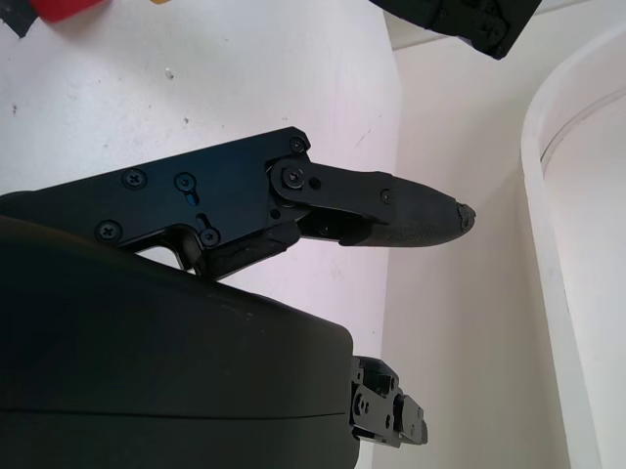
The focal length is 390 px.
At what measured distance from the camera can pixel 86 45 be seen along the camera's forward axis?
17.3cm

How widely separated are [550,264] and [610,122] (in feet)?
2.057

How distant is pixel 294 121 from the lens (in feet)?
1.199

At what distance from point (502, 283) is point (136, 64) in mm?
680

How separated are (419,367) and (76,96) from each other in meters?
0.640

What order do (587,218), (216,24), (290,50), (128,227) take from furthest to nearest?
(587,218)
(290,50)
(216,24)
(128,227)

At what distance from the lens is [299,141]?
0.093 meters

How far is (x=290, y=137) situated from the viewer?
0.091m

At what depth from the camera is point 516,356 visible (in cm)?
61.6

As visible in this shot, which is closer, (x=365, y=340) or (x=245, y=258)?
(x=245, y=258)

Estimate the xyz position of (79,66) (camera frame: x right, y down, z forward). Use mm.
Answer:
(-107, -75, 169)

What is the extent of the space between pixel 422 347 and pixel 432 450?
6.42 inches

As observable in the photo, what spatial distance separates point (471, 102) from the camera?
102.7 centimetres

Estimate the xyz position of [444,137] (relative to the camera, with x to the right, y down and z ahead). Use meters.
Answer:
(0.316, -0.252, 0.982)

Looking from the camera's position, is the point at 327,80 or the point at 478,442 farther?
the point at 478,442

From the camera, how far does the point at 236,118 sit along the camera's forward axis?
0.277 metres

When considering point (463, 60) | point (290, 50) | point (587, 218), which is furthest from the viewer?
point (463, 60)

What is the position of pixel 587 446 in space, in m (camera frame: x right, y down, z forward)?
(0.297, 0.235, 0.425)

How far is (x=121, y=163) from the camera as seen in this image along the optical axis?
0.610 feet

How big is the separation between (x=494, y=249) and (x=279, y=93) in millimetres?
574

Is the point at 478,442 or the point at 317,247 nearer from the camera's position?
the point at 317,247

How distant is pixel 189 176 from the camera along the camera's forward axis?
0.254 ft

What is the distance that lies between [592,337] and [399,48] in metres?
1.026
